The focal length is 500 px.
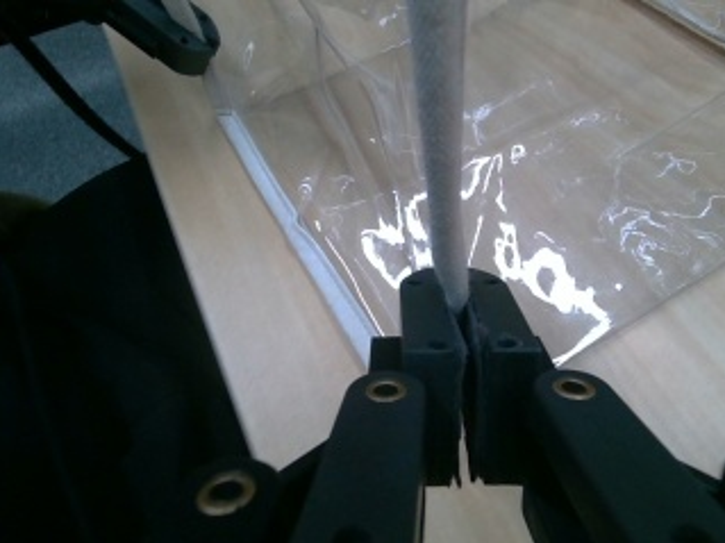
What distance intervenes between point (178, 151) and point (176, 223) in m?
0.047

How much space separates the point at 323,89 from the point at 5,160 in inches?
53.63

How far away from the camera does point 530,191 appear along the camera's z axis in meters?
0.214

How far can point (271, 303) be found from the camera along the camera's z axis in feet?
0.668

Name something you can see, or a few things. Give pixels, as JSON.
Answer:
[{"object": "rim strip", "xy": [435, 137]}]

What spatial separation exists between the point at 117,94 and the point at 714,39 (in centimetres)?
146.0

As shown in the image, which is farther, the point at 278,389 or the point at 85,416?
the point at 85,416

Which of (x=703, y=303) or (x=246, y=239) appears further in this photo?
(x=246, y=239)

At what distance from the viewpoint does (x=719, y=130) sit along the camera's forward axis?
21.7cm

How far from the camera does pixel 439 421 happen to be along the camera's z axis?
3.02 inches

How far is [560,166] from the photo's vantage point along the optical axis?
219mm

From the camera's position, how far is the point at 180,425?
0.243 metres

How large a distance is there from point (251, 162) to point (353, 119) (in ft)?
0.181

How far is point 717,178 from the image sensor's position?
0.204 m

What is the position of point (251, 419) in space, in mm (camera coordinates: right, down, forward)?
(-39, 53, 180)

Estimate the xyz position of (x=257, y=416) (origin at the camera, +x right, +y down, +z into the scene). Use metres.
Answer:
(-0.037, 0.052, 0.180)

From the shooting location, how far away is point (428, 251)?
20.6cm

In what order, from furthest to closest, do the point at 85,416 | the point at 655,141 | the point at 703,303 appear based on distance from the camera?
the point at 85,416 > the point at 655,141 > the point at 703,303
